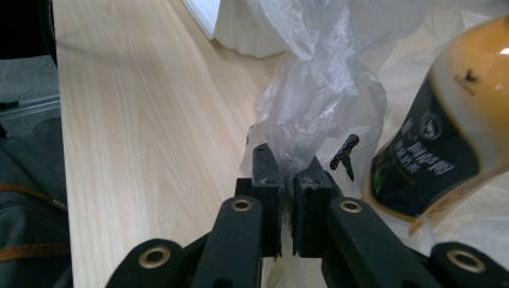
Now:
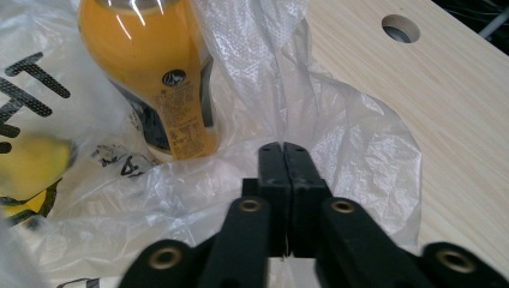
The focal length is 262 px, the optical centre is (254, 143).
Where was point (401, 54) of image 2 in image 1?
out of view
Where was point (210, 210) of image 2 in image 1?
out of view
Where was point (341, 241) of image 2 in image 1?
on the gripper
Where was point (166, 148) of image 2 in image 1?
[414, 213]
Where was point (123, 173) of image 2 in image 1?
hidden
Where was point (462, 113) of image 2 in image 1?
out of view
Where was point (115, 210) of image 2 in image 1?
hidden
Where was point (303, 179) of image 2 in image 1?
on the gripper
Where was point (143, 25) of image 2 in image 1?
out of view
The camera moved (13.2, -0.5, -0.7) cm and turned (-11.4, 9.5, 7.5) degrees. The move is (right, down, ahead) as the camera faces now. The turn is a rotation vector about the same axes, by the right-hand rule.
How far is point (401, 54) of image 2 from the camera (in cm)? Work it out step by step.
In image 1: out of view, so can't triangulate
Estimated depth ~ 30.0 cm
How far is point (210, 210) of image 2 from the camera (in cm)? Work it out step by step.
In image 1: out of view, so can't triangulate
Estimated depth ~ 18.7 cm
